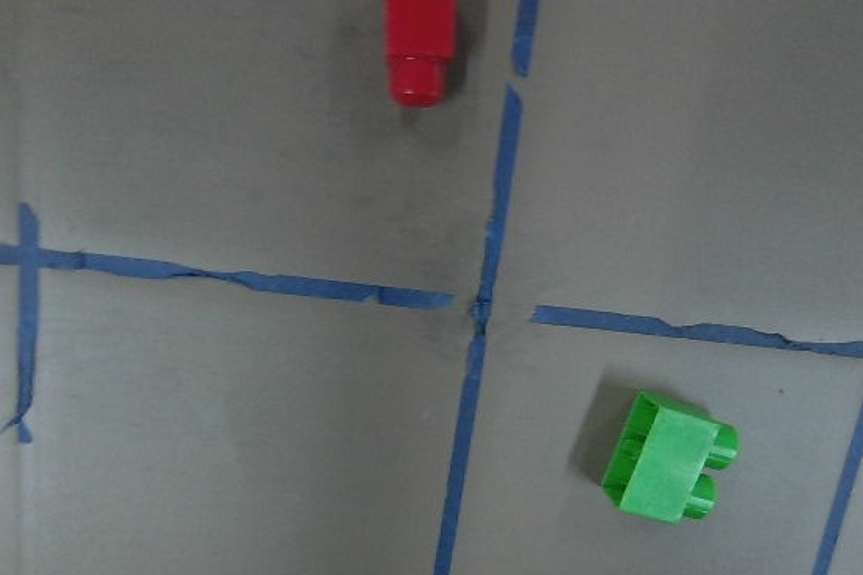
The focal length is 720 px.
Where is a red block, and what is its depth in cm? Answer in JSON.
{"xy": [421, 39], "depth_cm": 32.9}
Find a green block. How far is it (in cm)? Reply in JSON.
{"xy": [669, 455], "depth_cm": 39.1}
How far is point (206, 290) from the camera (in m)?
0.382
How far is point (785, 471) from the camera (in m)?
0.436
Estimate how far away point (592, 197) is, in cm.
38.5
